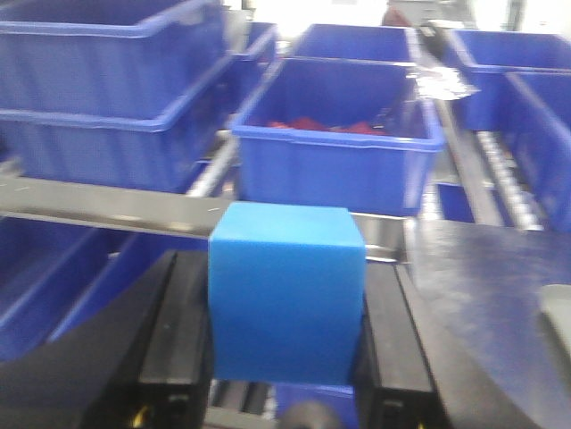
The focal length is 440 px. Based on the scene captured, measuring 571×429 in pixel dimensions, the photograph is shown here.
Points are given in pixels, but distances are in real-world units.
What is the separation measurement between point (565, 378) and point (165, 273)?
48.8 centimetres

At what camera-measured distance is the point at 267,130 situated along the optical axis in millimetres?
709

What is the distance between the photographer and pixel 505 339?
1.605ft

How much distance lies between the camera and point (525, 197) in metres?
0.865

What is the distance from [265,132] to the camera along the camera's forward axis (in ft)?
2.307

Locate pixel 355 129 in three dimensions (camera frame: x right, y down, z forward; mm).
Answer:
(179, -146, 973)

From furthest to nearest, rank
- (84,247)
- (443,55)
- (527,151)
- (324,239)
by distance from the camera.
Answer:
(443,55)
(84,247)
(527,151)
(324,239)

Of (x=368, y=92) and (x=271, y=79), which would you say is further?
(x=368, y=92)

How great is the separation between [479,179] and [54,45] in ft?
2.624

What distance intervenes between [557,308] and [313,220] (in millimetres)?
549

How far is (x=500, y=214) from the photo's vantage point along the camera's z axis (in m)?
0.867

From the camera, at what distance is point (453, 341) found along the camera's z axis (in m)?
0.089

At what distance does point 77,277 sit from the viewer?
1.153 metres

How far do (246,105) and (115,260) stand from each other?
572mm

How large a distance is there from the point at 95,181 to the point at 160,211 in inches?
5.76

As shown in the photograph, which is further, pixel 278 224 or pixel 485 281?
pixel 485 281

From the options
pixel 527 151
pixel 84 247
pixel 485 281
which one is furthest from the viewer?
pixel 84 247

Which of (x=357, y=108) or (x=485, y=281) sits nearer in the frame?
(x=485, y=281)

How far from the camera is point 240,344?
107 mm

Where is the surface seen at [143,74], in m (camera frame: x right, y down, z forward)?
(-0.208, -0.191, 0.702)

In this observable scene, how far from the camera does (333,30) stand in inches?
56.47

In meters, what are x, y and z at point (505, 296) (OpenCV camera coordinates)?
(0.290, 0.127, 0.557)

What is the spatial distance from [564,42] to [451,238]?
914 mm
